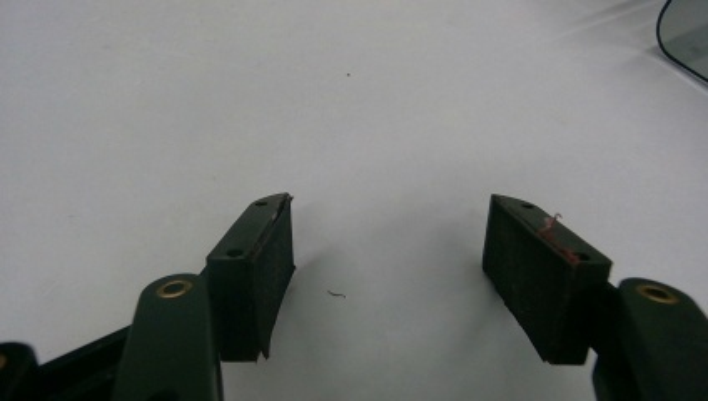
The real-world distance between the surface at (x=460, y=55) and the box at (x=688, y=32) is approximately 9.6 cm.
The distance from the camera to the box at (x=688, y=32) comes out to 15.3 cm.
Looking through the camera, the surface at (x=583, y=151) is about 12.7 cm away.
